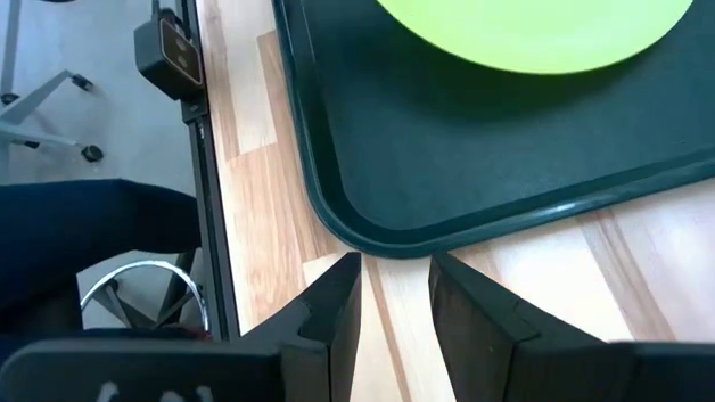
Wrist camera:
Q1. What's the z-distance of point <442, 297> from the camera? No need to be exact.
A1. Roughly 4 in.

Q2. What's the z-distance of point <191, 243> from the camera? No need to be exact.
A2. Roughly 32 in.

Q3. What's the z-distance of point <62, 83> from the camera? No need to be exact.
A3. Roughly 68 in.

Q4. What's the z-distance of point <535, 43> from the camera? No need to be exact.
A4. Roughly 10 in.

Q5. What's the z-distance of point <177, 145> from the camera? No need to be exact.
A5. Roughly 56 in.

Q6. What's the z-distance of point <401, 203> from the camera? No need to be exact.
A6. Roughly 10 in.

